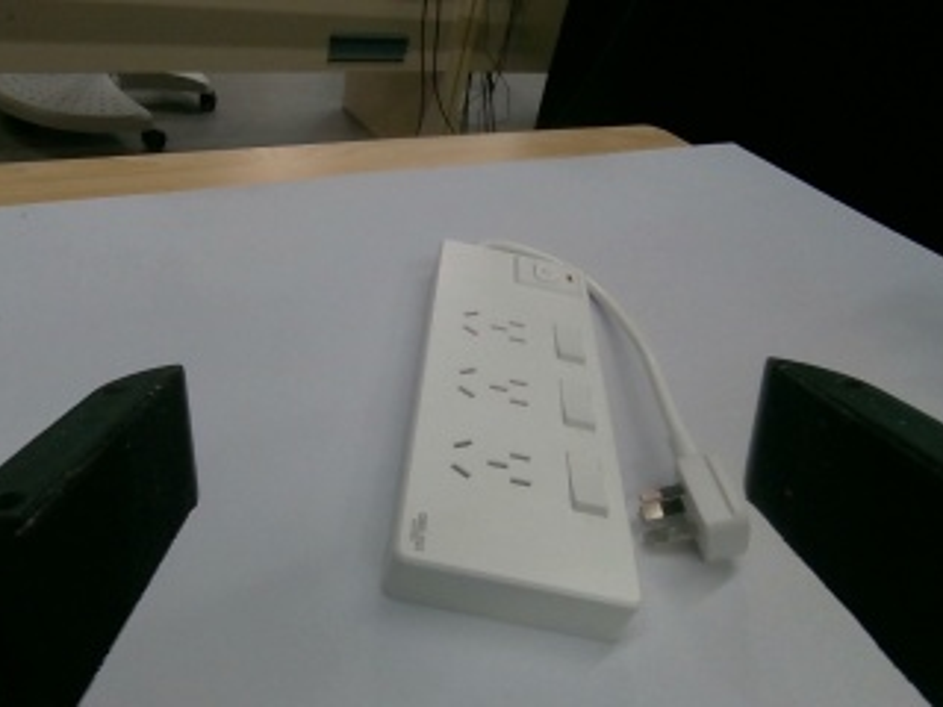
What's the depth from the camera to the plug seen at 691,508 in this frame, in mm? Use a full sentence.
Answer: The depth of the plug seen at 691,508 is 250 mm.
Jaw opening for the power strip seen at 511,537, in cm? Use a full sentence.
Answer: The width of the power strip seen at 511,537 is 8.3 cm.
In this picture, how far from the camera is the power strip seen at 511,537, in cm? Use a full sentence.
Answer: The estimated depth of the power strip seen at 511,537 from the camera is 22.1 cm.
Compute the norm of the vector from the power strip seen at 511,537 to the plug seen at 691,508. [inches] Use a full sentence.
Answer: A string stretched from the power strip seen at 511,537 to the plug seen at 691,508 would measure 3.2 in.
